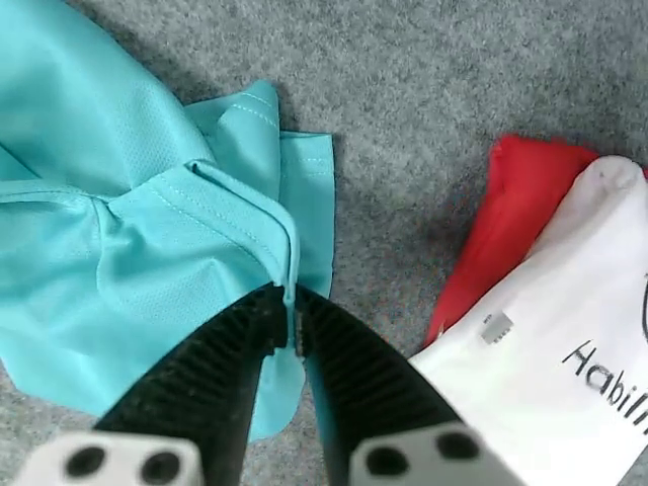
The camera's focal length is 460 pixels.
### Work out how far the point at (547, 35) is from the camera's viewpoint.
8.4 in, roughly.

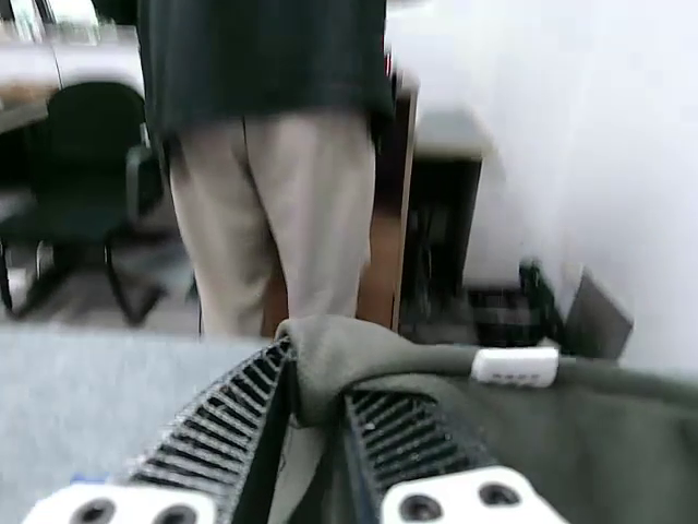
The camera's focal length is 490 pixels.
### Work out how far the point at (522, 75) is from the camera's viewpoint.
50.9 in, roughly.

